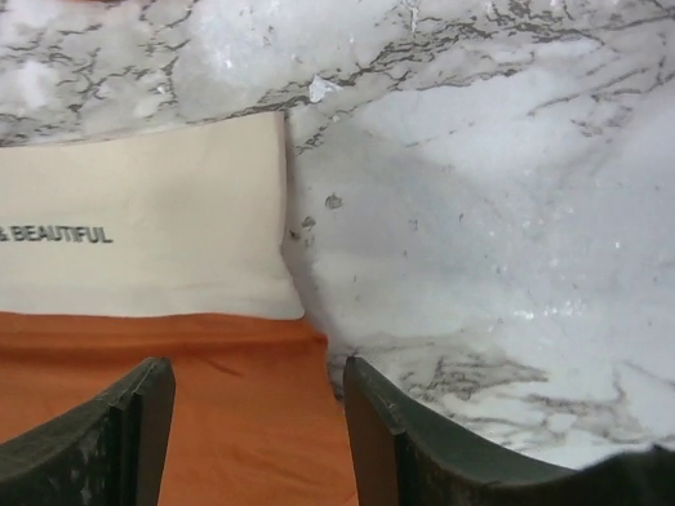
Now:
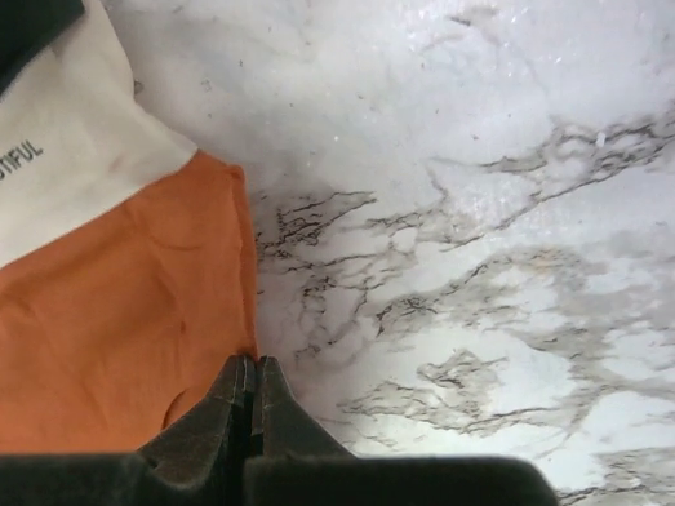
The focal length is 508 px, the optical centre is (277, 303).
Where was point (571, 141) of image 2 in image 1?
out of view
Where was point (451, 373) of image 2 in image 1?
out of view
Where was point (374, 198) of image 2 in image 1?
[547, 378]
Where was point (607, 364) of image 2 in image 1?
out of view
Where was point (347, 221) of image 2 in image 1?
[509, 389]
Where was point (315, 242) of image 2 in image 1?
[466, 397]
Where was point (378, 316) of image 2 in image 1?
hidden
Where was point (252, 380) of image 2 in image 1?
on the gripper
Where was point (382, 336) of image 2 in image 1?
hidden
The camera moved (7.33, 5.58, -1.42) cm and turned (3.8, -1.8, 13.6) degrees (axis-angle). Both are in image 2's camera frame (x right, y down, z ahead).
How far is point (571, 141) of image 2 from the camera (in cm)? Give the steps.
Same point in image 1: out of view, so can't triangulate
Depth: about 17.5 cm
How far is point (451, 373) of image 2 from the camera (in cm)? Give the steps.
Same point in image 1: out of view, so can't triangulate
Depth: about 22.0 cm
